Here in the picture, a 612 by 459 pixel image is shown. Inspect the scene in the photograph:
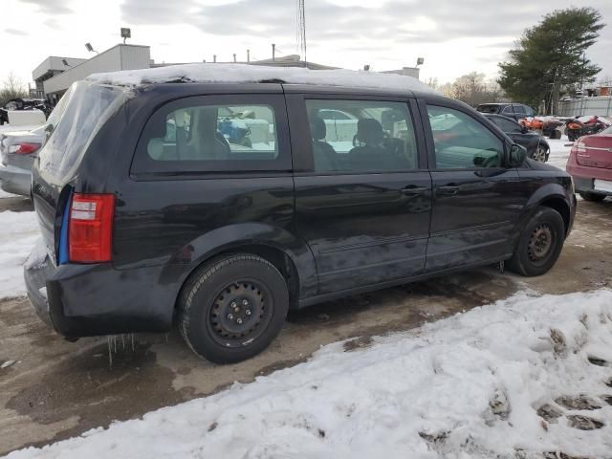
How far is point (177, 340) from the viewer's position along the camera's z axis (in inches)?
140

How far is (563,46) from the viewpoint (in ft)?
149

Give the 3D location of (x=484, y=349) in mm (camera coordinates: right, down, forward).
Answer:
(1135, 763, 3168)

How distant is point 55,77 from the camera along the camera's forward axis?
158 ft

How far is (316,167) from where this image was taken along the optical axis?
3.32m

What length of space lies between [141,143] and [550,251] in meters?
4.01

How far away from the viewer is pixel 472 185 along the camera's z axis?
404cm

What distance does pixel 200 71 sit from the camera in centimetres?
315

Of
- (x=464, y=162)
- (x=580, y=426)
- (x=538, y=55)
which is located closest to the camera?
(x=580, y=426)

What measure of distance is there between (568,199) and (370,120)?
2.46 meters

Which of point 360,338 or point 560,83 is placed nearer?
point 360,338

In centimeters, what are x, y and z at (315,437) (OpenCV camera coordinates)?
(4, 100, 240)

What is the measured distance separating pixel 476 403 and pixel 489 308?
1507 mm

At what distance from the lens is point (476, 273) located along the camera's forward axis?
4973 millimetres

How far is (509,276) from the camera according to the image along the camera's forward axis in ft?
16.0

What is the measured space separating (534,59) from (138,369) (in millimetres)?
50111

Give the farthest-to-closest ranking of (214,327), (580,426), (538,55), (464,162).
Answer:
1. (538,55)
2. (464,162)
3. (214,327)
4. (580,426)

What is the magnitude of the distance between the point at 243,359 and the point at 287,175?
1.22 metres

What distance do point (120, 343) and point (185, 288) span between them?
89 centimetres

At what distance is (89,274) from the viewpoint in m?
2.67

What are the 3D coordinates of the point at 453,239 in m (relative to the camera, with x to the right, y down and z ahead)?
(1.20, 0.08, 4.05)

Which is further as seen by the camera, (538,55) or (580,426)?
(538,55)

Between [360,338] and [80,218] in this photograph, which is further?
[360,338]
